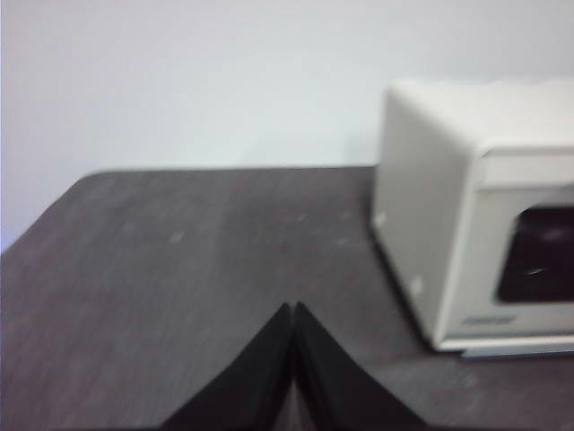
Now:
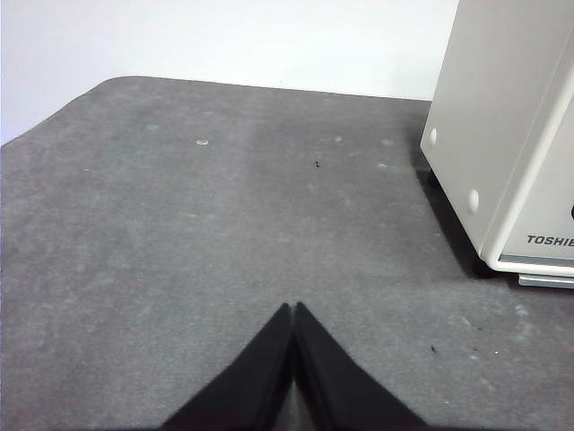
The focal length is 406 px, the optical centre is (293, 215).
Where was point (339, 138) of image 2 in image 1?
[301, 217]
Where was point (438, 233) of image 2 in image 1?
[394, 309]
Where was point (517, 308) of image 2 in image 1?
[465, 380]
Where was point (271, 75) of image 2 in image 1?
[235, 158]
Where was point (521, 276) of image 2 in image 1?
[464, 351]
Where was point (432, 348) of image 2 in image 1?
hidden
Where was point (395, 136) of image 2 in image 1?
[351, 207]
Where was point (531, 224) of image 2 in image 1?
[463, 308]
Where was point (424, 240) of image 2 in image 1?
[383, 317]
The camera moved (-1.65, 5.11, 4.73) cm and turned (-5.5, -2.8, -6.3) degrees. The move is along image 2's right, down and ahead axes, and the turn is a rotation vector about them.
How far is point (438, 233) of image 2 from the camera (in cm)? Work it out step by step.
In image 1: (394, 309)
Lens distortion: small
Corrected for the turn = (394, 309) rotated by (5.5, 2.8, 6.3) degrees = (404, 281)
Disparity in y = 281 - 233 = 48 px
Pixels from centre = 281 - 215 = 66 px
Depth = (focal length · move down - pixels from centre · move ahead) / disparity = (406 · 5.11 - 66 · 4.73) / 48 = (2074.66 - 312.18) / 48 = 1762.48 / 48 = 36.7 cm
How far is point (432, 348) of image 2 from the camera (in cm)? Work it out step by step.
In image 1: hidden, so can't triangulate
Depth ≈ 26.5 cm
